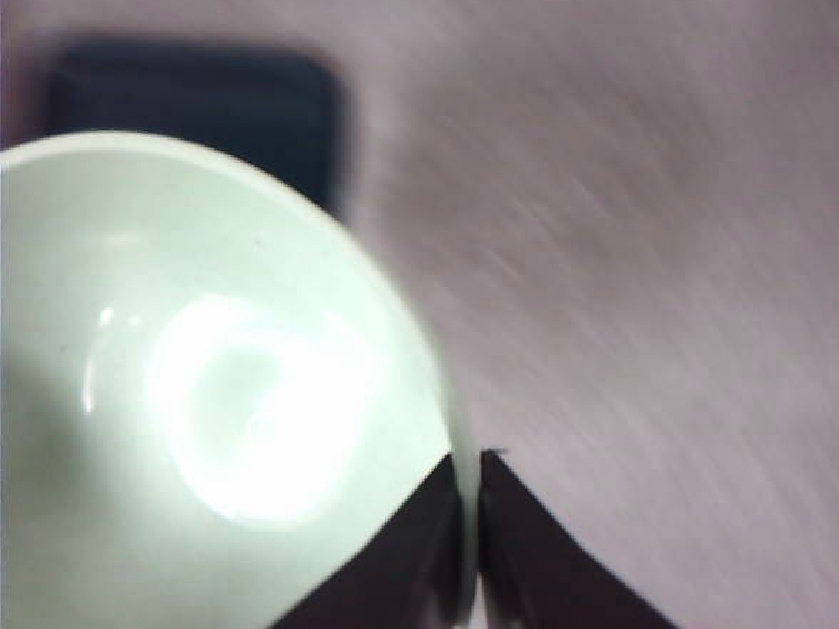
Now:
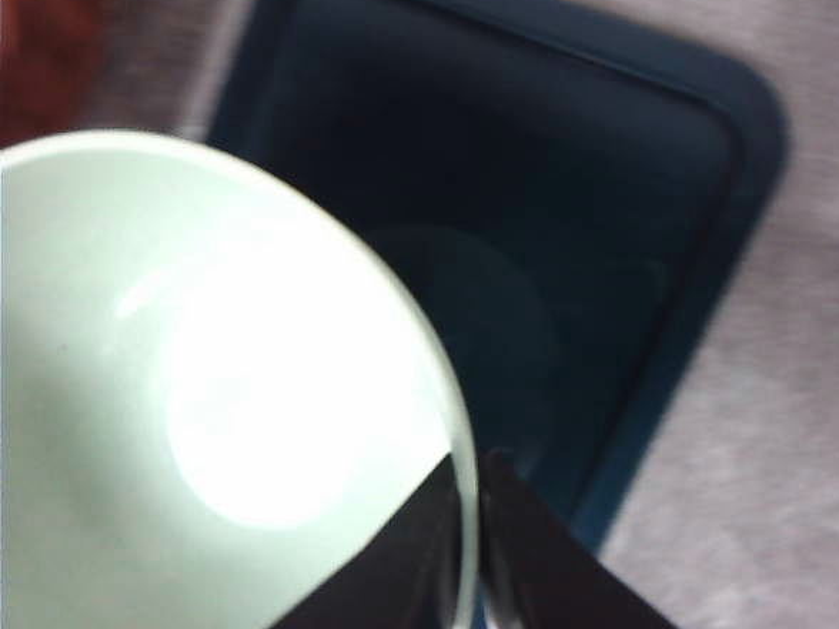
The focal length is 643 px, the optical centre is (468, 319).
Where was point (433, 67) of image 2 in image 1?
[171, 114]
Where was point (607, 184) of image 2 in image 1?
[279, 157]
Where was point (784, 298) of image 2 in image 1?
[390, 198]
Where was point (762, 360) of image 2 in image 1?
[387, 237]
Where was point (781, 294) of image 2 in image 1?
[388, 196]
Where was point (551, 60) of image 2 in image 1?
[234, 94]
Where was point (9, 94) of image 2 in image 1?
out of view
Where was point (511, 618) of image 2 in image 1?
on the gripper
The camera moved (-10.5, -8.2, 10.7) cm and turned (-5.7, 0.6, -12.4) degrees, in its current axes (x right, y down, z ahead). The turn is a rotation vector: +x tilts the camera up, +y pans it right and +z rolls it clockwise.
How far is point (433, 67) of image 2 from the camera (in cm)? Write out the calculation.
In image 1: (171, 114)
Lens distortion: small
Corrected for the turn = (171, 114) rotated by (5.7, -0.6, 12.4) degrees = (210, -23)
Shift in x = 210 - 433 = -223 px
Pixels from centre = 210 - 468 = -258 px
Depth = (focal length · move right - pixels from centre · move ahead) / shift = (643 · (-10.5) - (-258) · 10.7) / (-223) = (-6751.5 - (-2760.6)) / (-223) = -3990.9 / (-223) = 17.9 cm
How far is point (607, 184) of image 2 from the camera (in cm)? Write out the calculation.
In image 1: (279, 157)
Lens distortion: small
Corrected for the turn = (279, 157) rotated by (5.7, -0.6, 12.4) degrees = (313, 47)
Shift in x = 313 - 607 = -294 px
Pixels from centre = 313 - 468 = -155 px
Depth = (focal length · move right - pixels from centre · move ahead) / shift = (643 · (-10.5) - (-155) · 10.7) / (-294) = (-6751.5 - (-1658.5)) / (-294) = -5093 / (-294) = 17.3 cm
